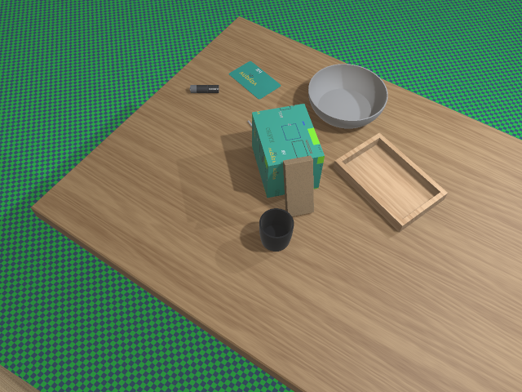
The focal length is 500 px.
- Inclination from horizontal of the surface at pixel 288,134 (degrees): 0 deg
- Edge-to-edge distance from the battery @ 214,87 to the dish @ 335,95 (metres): 0.158 meters
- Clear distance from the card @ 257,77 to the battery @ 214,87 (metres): 0.037 meters
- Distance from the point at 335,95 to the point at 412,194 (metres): 0.233 meters
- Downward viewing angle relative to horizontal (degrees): 56 deg
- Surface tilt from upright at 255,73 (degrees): 90 deg
